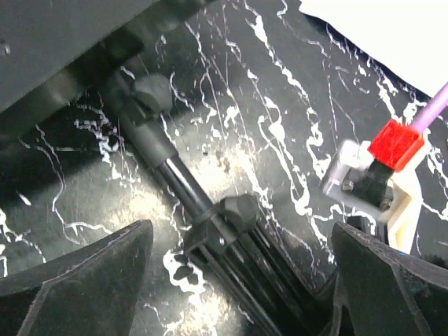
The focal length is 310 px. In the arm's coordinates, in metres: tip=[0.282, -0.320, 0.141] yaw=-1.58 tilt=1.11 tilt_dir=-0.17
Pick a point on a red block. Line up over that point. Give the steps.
Red block: at (397, 143)
Going straight down, the gripper lands at: (211, 237)
Gap right in the image ~ 0.059 m
Gap up in the image ~ 0.037 m
Image right, in the arm's axes = (cos(yaw), sin(yaw)) = (cos(-1.58), sin(-1.58)) = (-0.009, -1.000)
Image up, in the arm's axes = (-sin(yaw), cos(yaw)) = (1.000, -0.009)
Move = gap right * image right + gap up * image up = 0.059 * (-0.009, -1.000) + 0.037 * (1.000, -0.009) = (0.036, -0.059) m
Goal = tip + move = (0.282, -0.320) + (0.036, -0.059) = (0.318, -0.379) m
Length of the move = sqrt(0.036**2 + (-0.059)**2) = 0.069 m
Lined up before the move (within 0.02 m)? 0.069 >= 0.02, so no
